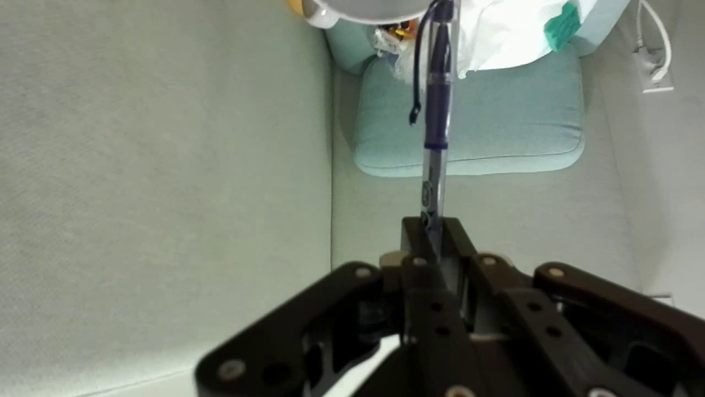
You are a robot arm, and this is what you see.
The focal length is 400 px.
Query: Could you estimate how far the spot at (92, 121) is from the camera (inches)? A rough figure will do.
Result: Maybe 10 inches.
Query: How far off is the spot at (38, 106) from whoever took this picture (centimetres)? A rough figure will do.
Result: Estimated at 22 centimetres.
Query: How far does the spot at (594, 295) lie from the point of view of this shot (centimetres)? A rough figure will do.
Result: 11 centimetres.
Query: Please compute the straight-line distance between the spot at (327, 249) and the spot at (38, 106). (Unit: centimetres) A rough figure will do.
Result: I'd say 71 centimetres.
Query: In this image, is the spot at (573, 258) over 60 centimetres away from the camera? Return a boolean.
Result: True
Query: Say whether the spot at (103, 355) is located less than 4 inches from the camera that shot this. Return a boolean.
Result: False
